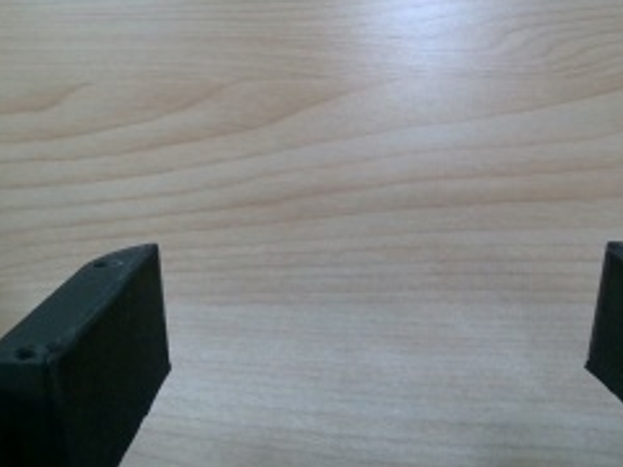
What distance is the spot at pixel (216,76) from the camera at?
20.0 centimeters

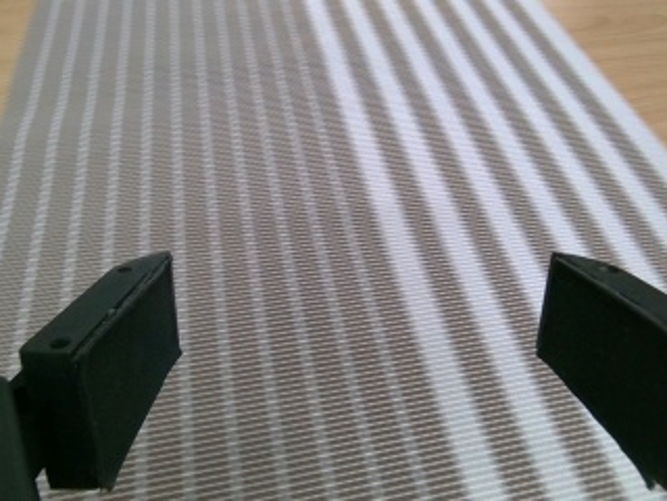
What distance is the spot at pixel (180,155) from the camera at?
19.0 centimeters

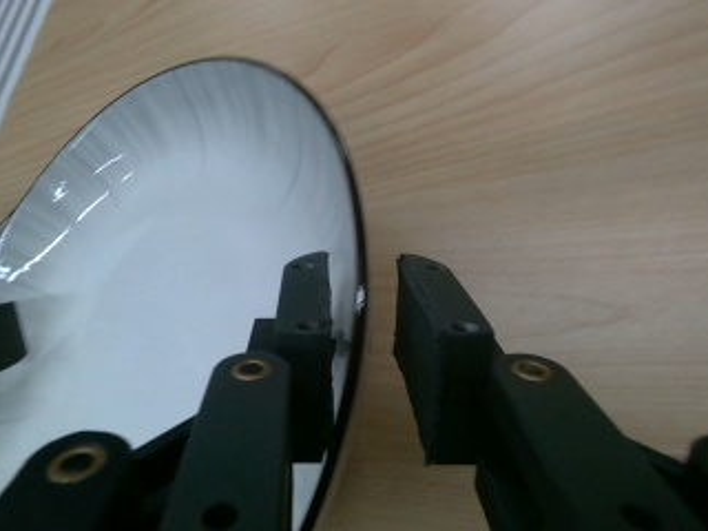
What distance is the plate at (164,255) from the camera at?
17.9 centimeters

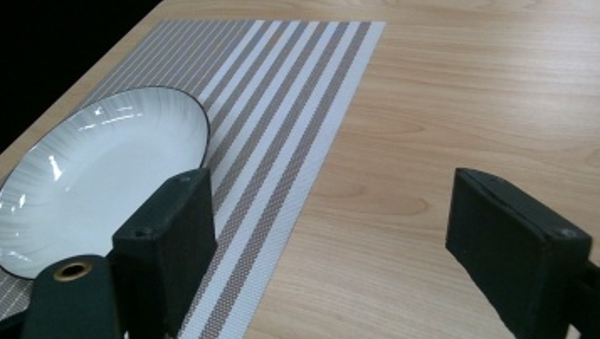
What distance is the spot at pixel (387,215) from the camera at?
23.1 centimeters

